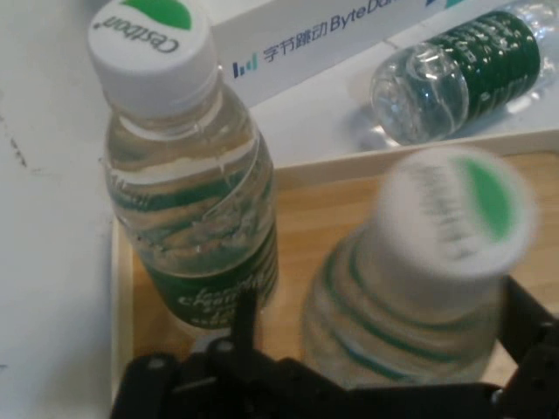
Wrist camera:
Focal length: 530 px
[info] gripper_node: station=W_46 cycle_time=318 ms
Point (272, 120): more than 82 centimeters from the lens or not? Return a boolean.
False
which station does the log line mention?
the log line gives the station as W_46.
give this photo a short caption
water bottles on a wooden tray
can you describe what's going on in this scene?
two clear bottles with white and green caps stand on a light wooden tray, with black gripper parts at the bottom of the view. another bottle with a green label lies on its side behind the tray. next to it is a white box with bytedance branding, and the nearest bottle looks blurry.
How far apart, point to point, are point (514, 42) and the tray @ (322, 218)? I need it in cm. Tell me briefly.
16.7 centimeters
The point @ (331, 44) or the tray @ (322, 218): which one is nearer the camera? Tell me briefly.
Pretty sure it's the tray.
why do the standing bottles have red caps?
they don't, the caps are white and green
